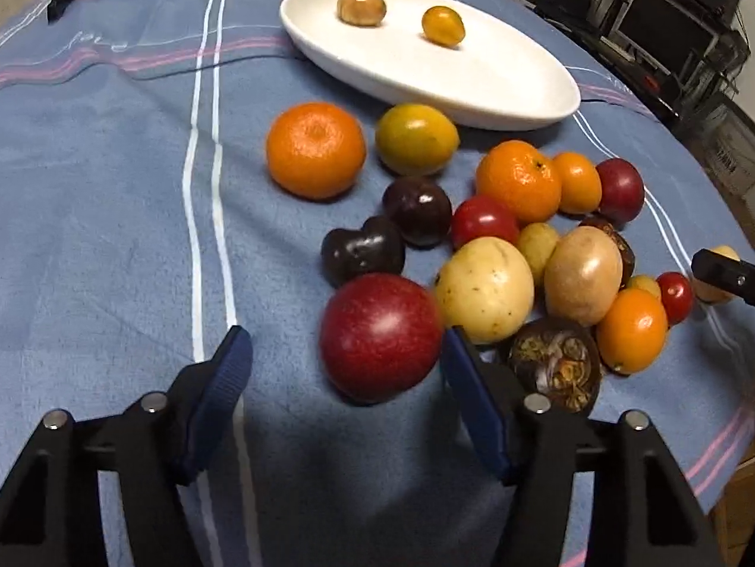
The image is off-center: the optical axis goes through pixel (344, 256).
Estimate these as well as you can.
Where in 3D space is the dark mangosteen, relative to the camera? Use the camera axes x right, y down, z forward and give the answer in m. 0.073, 0.045, 0.108
